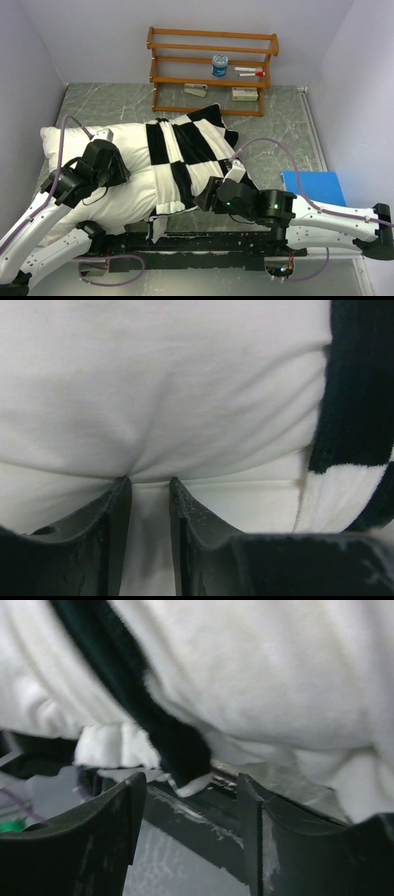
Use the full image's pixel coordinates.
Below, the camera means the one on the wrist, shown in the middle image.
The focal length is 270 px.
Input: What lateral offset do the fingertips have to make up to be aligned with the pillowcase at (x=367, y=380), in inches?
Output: right by 4.6 in
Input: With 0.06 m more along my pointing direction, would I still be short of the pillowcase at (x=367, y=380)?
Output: no
